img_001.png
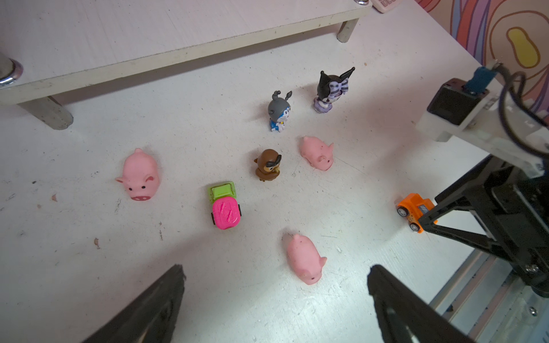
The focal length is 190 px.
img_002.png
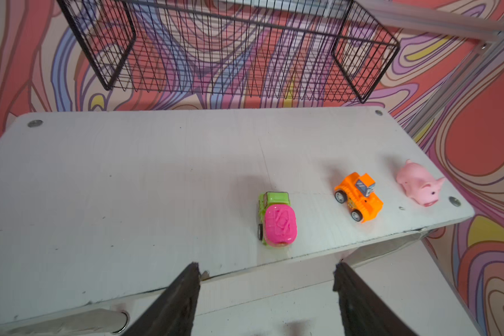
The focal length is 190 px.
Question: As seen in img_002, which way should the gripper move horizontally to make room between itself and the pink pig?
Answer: Left.

